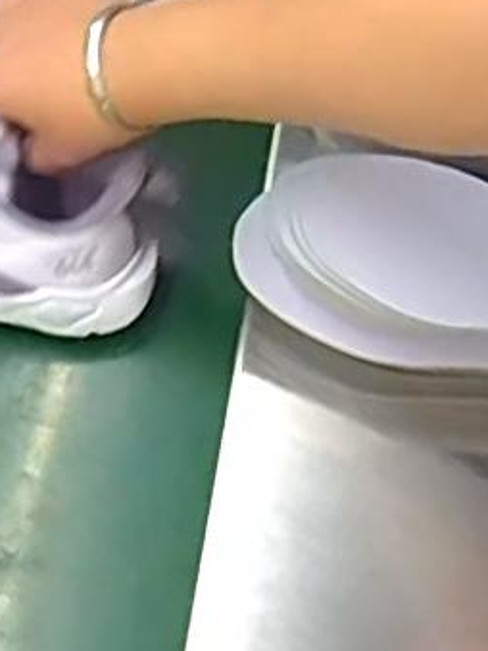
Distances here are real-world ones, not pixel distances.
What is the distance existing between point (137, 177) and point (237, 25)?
0.15 metres

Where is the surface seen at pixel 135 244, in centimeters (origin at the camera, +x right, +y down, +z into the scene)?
(-5.3, -3.9, 53.0)

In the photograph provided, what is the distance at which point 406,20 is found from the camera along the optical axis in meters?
0.33

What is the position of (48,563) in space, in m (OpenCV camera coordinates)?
(-0.094, 0.115, 0.519)

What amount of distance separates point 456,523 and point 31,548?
1.003 ft

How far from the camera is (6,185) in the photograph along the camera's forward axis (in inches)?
19.31

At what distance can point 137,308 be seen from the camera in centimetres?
54.3

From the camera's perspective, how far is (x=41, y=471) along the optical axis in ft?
1.75

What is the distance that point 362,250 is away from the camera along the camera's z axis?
0.45 m

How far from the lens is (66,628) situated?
0.51 meters

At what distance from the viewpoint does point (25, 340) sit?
56.1 cm

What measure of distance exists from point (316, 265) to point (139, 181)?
0.351 feet

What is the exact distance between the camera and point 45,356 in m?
0.56

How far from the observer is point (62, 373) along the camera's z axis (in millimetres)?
551

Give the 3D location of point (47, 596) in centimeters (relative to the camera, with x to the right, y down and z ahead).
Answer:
(-9.4, 13.0, 51.4)
